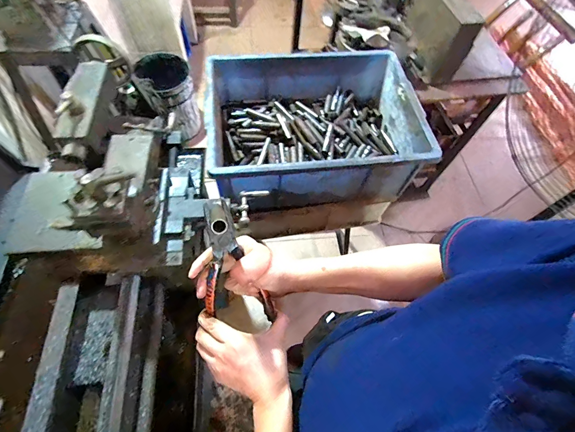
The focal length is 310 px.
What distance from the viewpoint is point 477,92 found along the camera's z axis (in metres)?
1.11

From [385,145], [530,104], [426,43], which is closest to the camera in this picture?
[385,145]

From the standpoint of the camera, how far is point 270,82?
0.83 meters

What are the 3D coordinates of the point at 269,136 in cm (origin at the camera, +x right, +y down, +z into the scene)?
(-4.2, -19.0, 74.5)

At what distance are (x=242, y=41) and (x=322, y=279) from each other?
234.5 cm

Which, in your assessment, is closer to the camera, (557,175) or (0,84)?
(0,84)

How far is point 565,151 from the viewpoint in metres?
1.75

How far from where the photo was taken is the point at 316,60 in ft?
2.62

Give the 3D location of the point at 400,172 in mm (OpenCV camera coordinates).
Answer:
(262, -100, 726)

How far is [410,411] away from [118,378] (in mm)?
402

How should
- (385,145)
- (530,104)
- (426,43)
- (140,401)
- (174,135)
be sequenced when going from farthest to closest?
(530,104), (426,43), (385,145), (174,135), (140,401)

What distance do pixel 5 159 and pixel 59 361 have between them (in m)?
0.56

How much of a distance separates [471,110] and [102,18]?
183.0 cm

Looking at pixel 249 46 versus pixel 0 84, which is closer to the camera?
pixel 0 84

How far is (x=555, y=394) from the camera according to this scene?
0.13 meters

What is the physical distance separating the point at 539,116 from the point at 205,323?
8.953 ft

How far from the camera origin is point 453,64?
1.08 m

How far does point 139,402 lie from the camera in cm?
46.2

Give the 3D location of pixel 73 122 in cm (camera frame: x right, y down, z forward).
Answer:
(-32.7, -14.2, 47.6)

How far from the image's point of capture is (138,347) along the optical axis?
496 mm

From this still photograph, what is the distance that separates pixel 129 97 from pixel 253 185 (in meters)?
1.08

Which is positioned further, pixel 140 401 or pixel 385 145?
pixel 385 145

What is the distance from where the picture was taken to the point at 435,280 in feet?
1.18
